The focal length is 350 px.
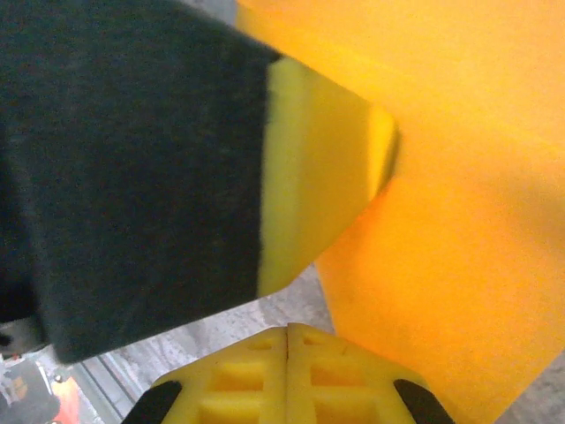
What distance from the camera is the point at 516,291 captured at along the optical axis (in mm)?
67

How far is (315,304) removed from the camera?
0.322ft

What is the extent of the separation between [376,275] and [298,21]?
0.064 meters

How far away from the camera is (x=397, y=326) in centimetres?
8.4

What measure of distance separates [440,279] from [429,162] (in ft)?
0.085

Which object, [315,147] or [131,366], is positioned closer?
[315,147]

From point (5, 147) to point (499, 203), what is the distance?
0.077m

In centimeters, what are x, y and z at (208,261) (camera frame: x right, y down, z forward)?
(-1.1, 0.7, 4.9)

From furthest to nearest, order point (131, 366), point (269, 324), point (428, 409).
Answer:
point (131, 366), point (269, 324), point (428, 409)

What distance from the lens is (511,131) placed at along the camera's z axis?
2.40 inches

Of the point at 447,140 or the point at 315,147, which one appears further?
the point at 447,140

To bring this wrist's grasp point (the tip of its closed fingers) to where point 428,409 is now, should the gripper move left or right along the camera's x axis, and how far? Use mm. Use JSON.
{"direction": "right", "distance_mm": 22}

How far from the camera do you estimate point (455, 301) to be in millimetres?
74

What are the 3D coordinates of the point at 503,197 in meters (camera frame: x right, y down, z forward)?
(0.041, -0.003, 0.064)

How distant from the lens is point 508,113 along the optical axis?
0.061 metres

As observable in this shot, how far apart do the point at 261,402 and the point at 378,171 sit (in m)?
0.047

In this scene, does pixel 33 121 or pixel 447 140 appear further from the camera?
pixel 447 140

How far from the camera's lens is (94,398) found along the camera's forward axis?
241 millimetres

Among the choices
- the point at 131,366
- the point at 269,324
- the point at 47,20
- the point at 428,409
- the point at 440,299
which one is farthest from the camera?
the point at 131,366

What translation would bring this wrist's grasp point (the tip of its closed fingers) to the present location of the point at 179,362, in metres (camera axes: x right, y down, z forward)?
(-0.048, 0.032, 0.061)

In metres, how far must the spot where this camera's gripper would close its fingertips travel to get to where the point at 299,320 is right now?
0.011

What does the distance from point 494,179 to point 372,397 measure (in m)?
0.045

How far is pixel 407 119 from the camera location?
0.071 m

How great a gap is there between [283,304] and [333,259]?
25mm

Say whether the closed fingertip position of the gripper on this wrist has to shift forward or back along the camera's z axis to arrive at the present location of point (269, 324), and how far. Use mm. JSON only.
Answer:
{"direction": "forward", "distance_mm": 18}

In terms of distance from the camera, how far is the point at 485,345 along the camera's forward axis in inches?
2.86

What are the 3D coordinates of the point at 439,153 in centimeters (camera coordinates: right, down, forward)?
(3.1, -1.2, 6.9)
